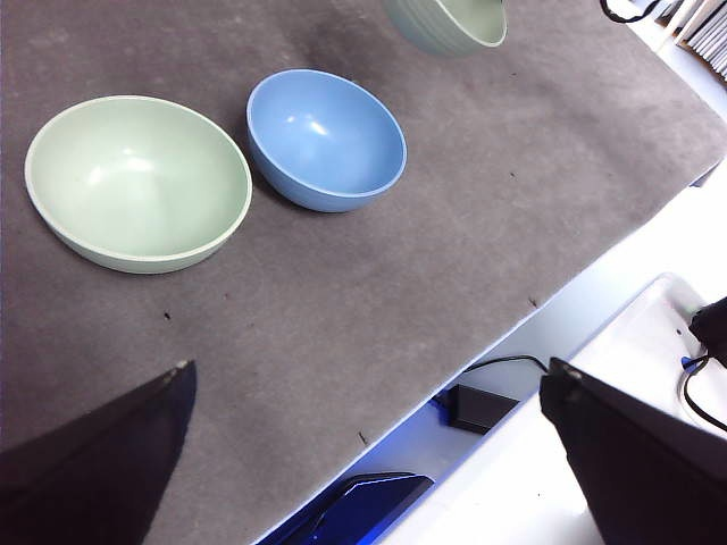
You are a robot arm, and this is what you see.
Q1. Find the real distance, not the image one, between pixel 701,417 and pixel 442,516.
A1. Approx. 0.308 m

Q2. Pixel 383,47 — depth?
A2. Approx. 0.610 m

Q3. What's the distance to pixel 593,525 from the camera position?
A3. Approx. 0.403 m

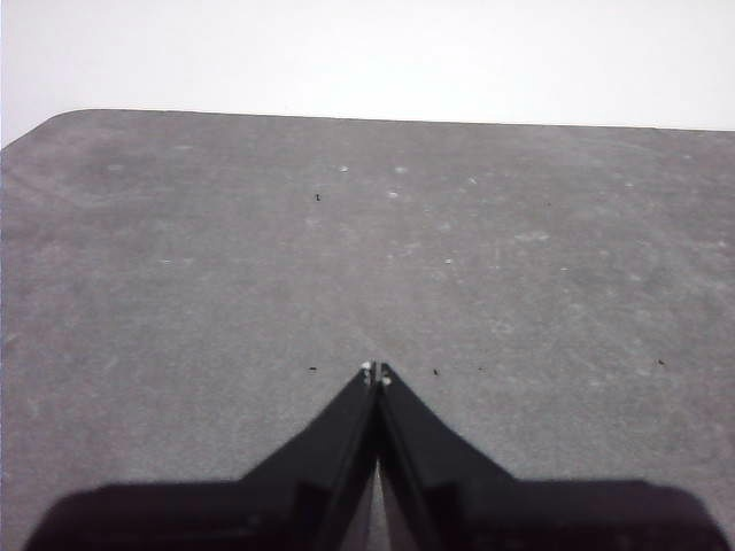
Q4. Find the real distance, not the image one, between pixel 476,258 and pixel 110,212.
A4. Approx. 0.322 m

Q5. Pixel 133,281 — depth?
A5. Approx. 0.376 m

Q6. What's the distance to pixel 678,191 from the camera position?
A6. Approx. 0.588 m

